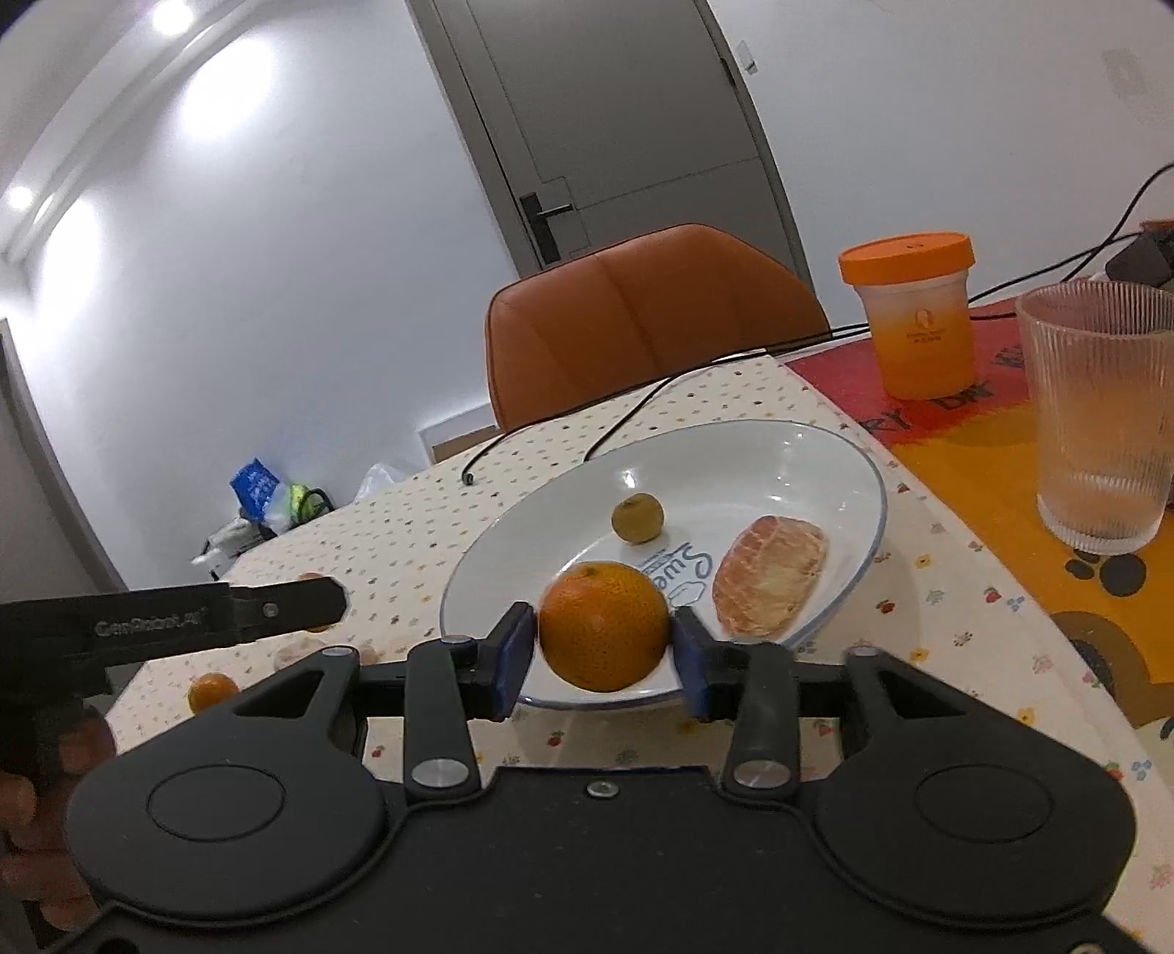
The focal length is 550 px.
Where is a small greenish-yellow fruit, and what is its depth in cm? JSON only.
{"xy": [637, 516], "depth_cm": 29.1}
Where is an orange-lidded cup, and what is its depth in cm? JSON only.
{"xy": [914, 321], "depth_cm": 31.4}
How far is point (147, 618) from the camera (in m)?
0.105
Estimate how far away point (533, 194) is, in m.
1.520
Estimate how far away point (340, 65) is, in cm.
128.3
